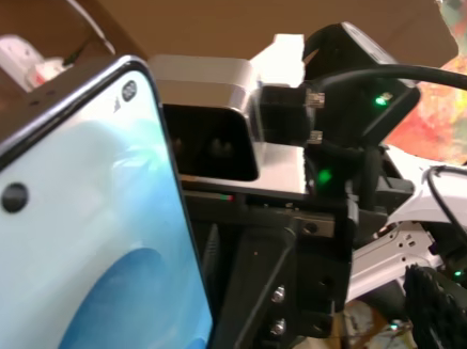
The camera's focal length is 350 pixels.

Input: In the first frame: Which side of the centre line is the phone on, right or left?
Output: left
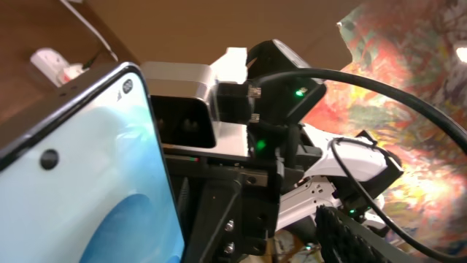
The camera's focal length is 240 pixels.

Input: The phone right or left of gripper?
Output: left
